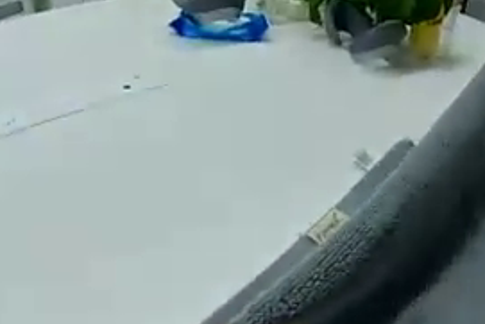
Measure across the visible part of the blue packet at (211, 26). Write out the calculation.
Actual size ≈ 17.9 cm
Edges: (170, 26), (269, 26)
Apparent size = 269 - 170 = 99 px
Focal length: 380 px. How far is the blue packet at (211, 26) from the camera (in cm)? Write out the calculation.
Depth = focal length * actual size / apparent size = 380 * 17.9 / 99 = 68.7 cm
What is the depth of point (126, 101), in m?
0.441
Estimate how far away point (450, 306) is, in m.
0.221
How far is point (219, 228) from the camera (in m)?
0.286
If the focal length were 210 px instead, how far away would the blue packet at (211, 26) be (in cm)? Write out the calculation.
Depth = focal length * actual size / apparent size = 210 * 17.9 / 99 = 38.0 cm
